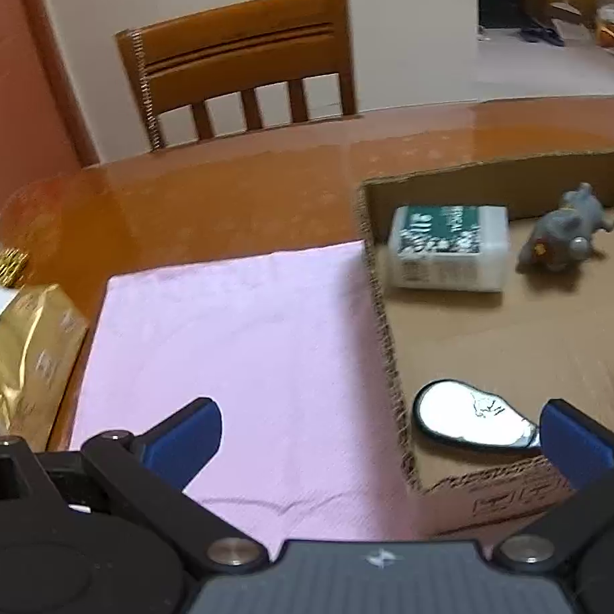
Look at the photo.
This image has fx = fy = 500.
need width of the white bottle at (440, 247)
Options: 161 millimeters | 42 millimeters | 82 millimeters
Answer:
82 millimeters
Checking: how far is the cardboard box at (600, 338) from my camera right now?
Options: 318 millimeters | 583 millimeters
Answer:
318 millimeters
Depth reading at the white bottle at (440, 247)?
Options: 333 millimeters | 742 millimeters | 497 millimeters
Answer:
333 millimeters
